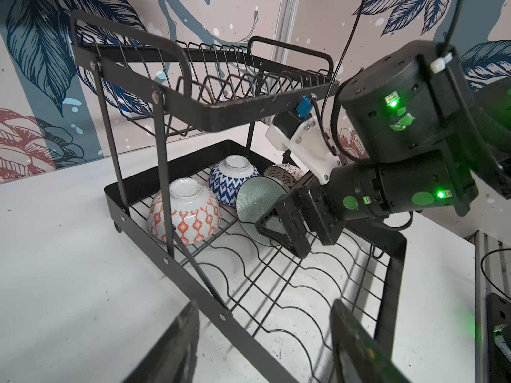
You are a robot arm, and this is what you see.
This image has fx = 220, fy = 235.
If we only count the gripper's forward direction, how far is the blue-patterned bowl at (230,172) from the fingertips, in inches? Round it. Digits only.
Answer: 12
Does the end effector need a leftward or rightward shift to align with the blue-patterned bowl at (230,172)?
Answer: left
